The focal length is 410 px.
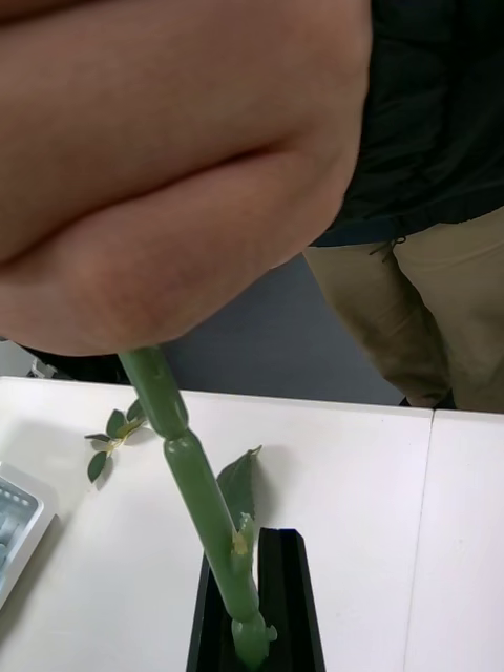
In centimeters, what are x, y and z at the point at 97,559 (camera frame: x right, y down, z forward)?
(-17.5, 26.0, 47.9)

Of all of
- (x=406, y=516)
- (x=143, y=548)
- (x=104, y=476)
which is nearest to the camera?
(x=406, y=516)

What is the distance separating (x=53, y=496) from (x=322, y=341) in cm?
110.2

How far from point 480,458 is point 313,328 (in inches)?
46.93

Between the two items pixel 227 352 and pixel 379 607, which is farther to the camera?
pixel 227 352

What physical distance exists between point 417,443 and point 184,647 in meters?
0.288

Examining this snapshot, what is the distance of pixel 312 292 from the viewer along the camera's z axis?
1.669m

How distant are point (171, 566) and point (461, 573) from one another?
0.277 meters

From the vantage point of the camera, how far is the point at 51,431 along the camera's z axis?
26.46 inches

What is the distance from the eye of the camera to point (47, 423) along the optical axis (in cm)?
69.1

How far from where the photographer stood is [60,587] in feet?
1.569

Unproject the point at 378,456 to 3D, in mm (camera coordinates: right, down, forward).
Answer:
(129, 117, 404)

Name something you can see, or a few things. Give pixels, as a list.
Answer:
- thick green flower stem (197,488)

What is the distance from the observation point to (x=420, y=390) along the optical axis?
3.033ft

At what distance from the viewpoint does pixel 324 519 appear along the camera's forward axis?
391 mm

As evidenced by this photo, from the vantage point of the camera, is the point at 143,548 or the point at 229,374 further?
the point at 229,374

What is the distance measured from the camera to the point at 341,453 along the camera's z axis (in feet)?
1.388

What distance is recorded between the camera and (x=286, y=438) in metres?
0.465
